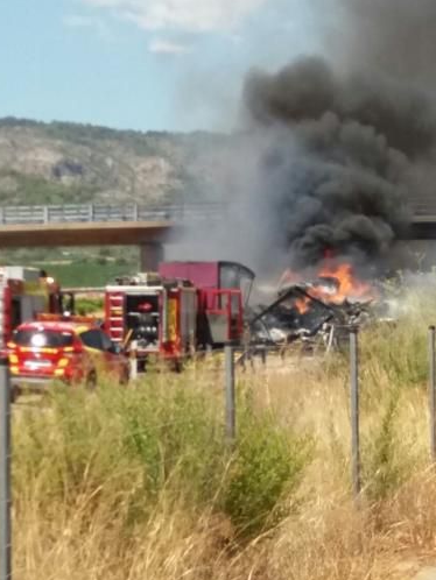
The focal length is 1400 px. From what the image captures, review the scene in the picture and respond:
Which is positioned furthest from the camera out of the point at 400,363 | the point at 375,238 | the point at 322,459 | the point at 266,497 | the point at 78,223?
the point at 78,223

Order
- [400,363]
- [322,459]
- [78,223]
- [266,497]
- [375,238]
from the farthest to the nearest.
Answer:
1. [78,223]
2. [375,238]
3. [400,363]
4. [322,459]
5. [266,497]

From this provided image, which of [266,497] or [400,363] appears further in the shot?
[400,363]

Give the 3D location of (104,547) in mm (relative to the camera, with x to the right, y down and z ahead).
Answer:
(-486, 1103, 5953)

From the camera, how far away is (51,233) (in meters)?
73.4

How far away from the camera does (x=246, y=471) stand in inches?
281

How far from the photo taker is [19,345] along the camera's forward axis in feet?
80.4

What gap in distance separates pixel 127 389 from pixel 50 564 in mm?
1683

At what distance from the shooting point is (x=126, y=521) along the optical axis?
621cm

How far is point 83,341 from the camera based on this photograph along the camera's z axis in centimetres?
2413

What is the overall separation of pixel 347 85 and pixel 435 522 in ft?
182

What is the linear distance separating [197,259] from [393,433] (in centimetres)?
5355

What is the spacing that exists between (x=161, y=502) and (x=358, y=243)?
165 feet

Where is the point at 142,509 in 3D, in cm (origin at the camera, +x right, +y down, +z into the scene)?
(-34, 100, 632)

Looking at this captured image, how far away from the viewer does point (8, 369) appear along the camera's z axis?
14.9ft

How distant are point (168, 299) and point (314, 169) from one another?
85.1 feet

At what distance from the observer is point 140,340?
33303mm

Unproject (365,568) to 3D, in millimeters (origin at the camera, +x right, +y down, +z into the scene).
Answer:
(864, 1636, 8178)

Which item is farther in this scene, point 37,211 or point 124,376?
point 37,211

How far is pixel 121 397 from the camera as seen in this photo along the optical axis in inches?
272

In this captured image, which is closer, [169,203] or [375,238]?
[375,238]

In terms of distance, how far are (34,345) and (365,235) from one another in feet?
115

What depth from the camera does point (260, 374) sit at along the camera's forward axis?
394 inches
